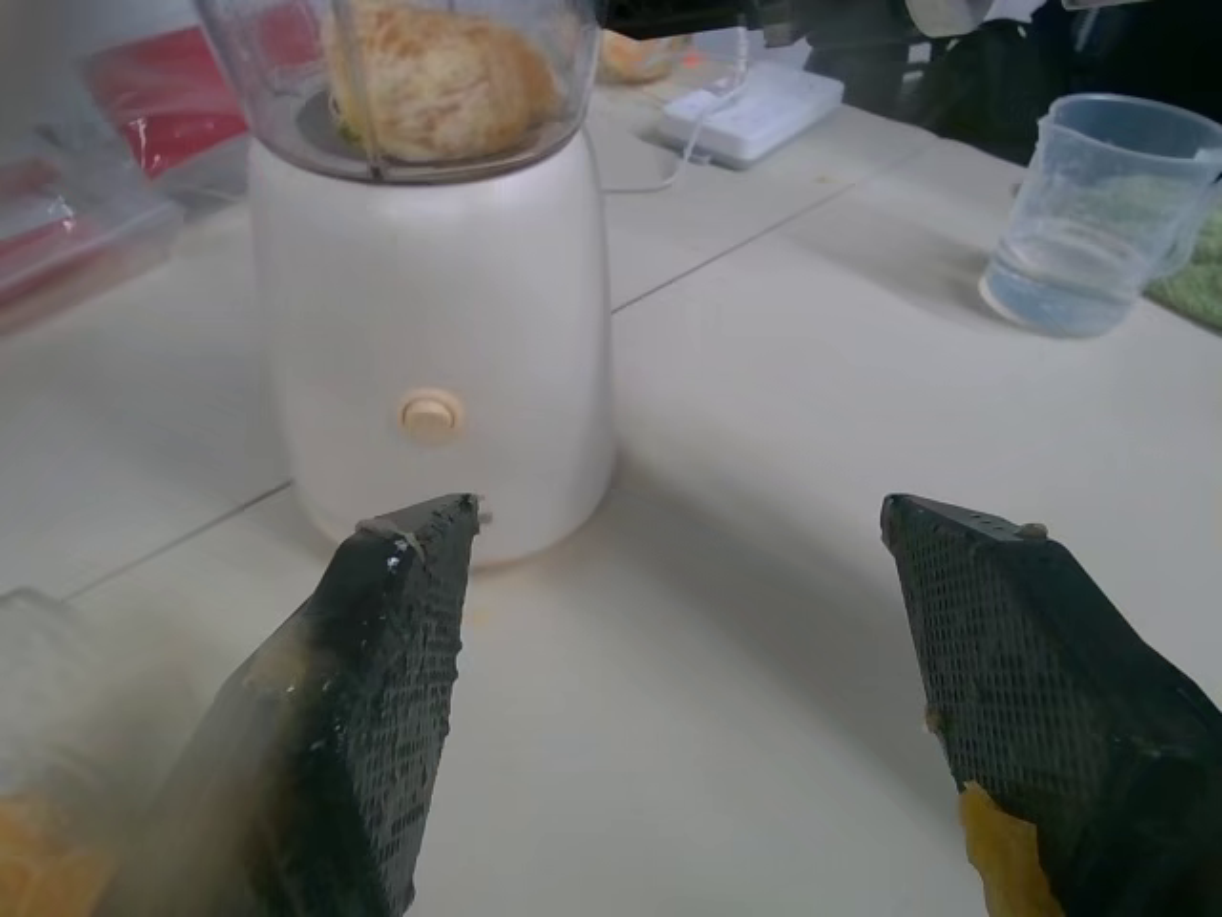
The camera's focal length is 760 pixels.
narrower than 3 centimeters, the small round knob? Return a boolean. true
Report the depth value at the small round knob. approx. 24.3 centimeters
